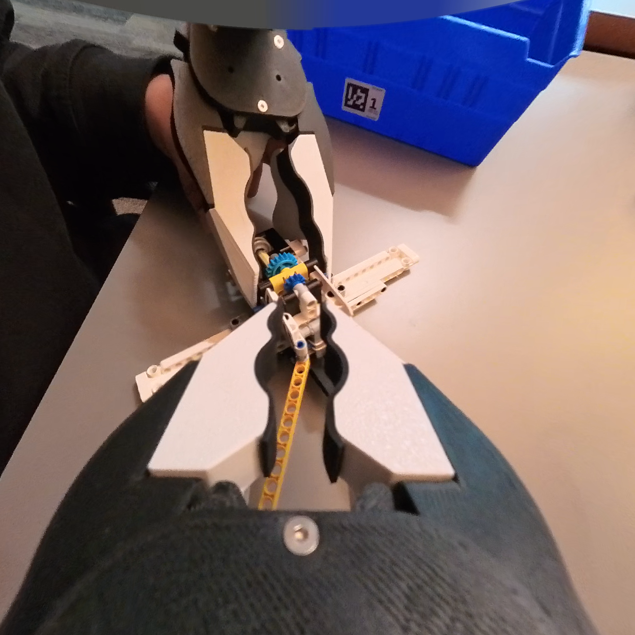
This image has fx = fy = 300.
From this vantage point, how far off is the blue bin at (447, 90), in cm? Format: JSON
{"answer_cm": 27.0}
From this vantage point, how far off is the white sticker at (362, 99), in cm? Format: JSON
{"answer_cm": 30.4}
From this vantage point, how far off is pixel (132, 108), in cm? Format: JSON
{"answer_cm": 22.0}
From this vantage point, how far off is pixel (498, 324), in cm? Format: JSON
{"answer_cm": 25.1}
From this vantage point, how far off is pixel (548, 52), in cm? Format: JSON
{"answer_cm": 28.2}
